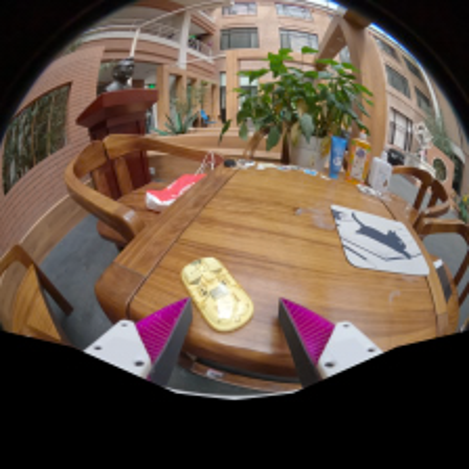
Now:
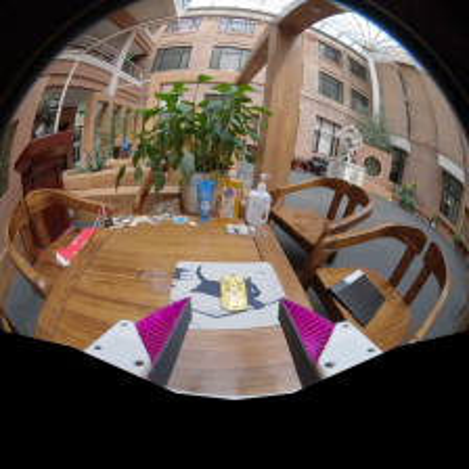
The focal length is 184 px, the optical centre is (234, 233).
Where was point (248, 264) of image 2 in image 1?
[388, 220]
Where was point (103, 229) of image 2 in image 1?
[224, 168]
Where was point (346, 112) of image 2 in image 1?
[415, 108]
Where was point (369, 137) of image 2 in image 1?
[436, 138]
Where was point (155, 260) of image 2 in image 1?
[305, 200]
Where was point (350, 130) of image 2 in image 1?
[421, 128]
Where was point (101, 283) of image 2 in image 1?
[244, 213]
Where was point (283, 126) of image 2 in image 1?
[375, 110]
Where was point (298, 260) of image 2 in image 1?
hidden
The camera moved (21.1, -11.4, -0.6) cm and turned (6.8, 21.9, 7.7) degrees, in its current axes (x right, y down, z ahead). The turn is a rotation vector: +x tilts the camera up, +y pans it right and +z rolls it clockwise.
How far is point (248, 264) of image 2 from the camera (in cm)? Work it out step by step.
Same point in image 1: (388, 220)
Lens distortion: too large to triangulate
Depth: about 50.1 cm
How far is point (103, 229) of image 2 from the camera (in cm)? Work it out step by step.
Same point in image 1: (224, 168)
Lens distortion: too large to triangulate
Depth: about 56.4 cm
